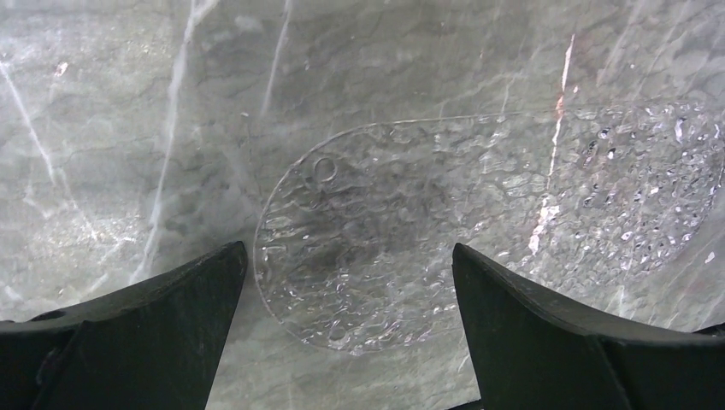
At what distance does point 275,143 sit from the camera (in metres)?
0.143

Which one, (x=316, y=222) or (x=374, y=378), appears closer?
(x=316, y=222)

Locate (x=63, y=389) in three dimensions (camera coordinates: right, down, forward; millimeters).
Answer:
(-50, 31, 61)

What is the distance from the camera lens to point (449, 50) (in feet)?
0.501

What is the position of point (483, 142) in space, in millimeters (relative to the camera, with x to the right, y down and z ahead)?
(57, -31, 173)

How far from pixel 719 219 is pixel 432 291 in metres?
0.229

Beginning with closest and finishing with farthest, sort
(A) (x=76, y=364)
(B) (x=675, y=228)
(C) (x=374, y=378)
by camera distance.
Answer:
(A) (x=76, y=364) < (C) (x=374, y=378) < (B) (x=675, y=228)

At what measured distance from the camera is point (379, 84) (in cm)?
14.8

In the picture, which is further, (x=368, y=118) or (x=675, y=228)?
(x=675, y=228)

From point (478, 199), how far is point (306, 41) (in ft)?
0.355

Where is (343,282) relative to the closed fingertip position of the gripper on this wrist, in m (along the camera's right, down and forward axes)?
(-0.003, 0.018, 0.025)

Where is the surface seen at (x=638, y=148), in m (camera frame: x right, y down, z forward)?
(0.158, -0.034, 0.208)

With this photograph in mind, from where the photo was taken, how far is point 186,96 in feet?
0.418

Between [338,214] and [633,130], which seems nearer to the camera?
[338,214]

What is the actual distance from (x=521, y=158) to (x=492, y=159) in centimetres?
1.7

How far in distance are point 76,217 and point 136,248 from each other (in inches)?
0.87

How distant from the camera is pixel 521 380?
85 mm

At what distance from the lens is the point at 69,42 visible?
0.368 feet

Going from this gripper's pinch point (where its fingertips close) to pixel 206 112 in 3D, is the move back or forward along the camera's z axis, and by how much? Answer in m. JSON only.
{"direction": "back", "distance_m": 0.018}

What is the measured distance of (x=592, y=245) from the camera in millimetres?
223

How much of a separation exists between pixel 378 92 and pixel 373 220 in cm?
5.6

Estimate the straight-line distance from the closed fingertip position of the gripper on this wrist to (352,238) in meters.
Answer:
0.019

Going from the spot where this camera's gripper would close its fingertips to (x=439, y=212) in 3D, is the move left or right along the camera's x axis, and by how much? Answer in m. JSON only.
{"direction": "right", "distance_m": 0.043}

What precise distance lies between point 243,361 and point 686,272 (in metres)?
0.311

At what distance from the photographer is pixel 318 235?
6.36 inches

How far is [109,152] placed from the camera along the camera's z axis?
0.412ft

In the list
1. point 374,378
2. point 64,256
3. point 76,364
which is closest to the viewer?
point 76,364
